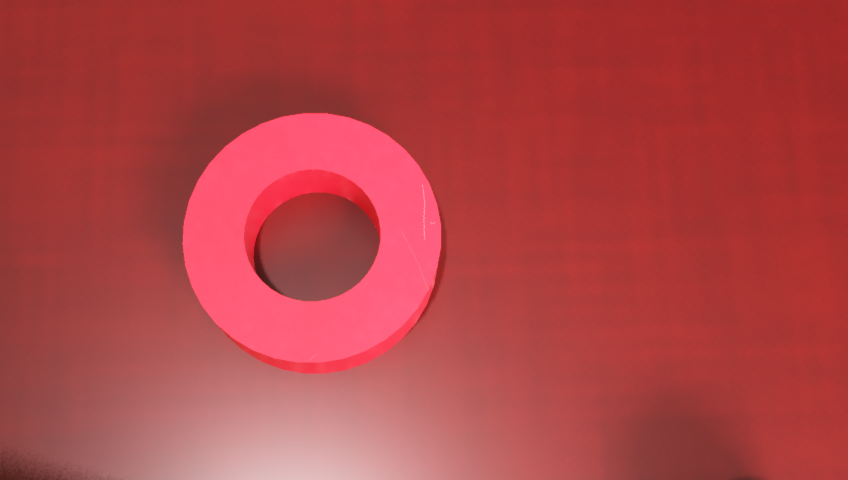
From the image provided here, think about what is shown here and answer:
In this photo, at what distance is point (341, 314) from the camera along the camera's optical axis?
0.859ft

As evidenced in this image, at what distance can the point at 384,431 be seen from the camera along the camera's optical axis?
0.900 ft

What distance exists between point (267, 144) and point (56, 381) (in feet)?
0.253

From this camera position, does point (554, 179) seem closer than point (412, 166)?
No

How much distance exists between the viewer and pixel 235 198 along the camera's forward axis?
268 mm

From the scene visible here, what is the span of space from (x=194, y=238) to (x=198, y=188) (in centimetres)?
1.2

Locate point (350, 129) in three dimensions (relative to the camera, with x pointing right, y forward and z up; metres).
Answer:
(-0.018, 0.273, 0.027)

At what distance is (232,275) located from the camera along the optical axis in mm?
263

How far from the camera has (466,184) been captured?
0.290 metres

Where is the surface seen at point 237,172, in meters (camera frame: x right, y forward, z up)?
(-0.044, 0.269, 0.016)

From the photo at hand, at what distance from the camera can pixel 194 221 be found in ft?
0.874

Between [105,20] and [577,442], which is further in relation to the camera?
[105,20]

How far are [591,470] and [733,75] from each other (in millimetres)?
110

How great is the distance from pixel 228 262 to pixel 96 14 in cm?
8.4

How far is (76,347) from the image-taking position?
27.7 cm

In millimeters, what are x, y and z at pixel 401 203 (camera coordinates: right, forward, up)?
(-5, 269, 9)

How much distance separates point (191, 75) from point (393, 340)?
0.291 feet

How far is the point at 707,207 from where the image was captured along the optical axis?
0.953 ft

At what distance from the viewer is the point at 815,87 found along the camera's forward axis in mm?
299

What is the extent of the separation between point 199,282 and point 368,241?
0.149 feet
